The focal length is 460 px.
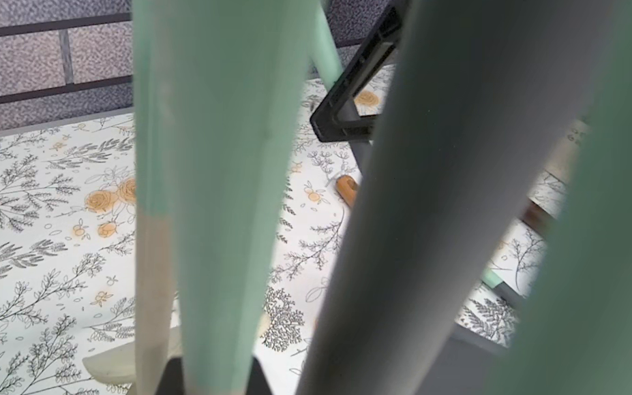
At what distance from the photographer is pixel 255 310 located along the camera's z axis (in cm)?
7.2

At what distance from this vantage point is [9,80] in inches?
18.38

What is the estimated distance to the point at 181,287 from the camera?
0.224 feet

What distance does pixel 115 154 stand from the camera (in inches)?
19.27

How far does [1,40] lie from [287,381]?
1.431 feet

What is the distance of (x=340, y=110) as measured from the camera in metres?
0.24

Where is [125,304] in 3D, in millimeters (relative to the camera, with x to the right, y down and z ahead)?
(-161, 85, 378)

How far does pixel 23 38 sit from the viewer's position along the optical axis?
0.45 m

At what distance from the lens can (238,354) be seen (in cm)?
7.4

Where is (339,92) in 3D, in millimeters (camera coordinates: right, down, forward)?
(10, -50, 234)

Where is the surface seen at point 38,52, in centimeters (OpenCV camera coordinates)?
(-32.3, -15.7, 46.6)

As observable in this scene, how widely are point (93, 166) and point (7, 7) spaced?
19.0 centimetres

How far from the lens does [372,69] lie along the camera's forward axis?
8.79 inches

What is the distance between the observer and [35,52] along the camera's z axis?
464 millimetres
